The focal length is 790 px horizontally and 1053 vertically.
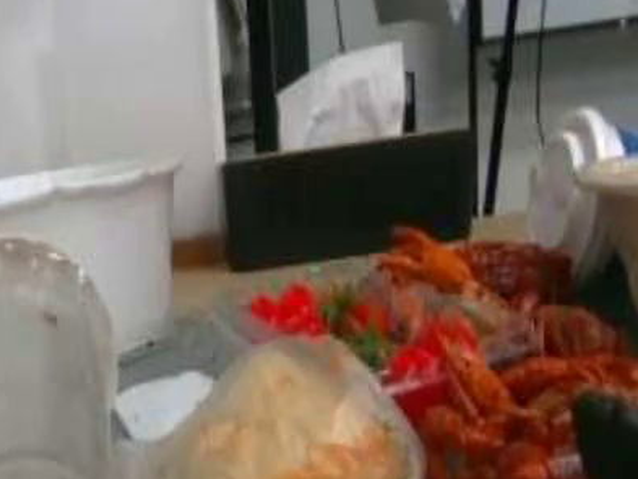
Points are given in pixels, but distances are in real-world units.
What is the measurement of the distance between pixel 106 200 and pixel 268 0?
1.742 feet

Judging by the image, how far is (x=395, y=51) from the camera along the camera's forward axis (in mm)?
800

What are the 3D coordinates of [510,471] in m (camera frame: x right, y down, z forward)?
(0.064, 0.060, 0.278)

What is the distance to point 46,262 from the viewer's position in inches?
12.15

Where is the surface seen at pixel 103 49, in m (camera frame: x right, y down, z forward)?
(-0.210, -0.138, 0.773)

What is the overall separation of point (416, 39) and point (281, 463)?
8.997 feet

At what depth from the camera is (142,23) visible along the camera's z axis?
77.0cm

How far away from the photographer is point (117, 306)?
19.49 inches

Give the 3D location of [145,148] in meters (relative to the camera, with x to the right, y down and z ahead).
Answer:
(-0.171, -0.066, 0.785)

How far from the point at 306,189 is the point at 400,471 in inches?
20.08

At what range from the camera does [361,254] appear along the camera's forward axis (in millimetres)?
762

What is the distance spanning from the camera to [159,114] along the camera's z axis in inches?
30.98

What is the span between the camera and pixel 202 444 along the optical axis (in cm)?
23.4

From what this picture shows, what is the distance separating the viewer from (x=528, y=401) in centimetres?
33.8

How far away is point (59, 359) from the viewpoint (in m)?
0.260

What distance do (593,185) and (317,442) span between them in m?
0.258

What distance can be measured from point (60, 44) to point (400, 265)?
42.3 centimetres

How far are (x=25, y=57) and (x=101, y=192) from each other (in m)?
0.395
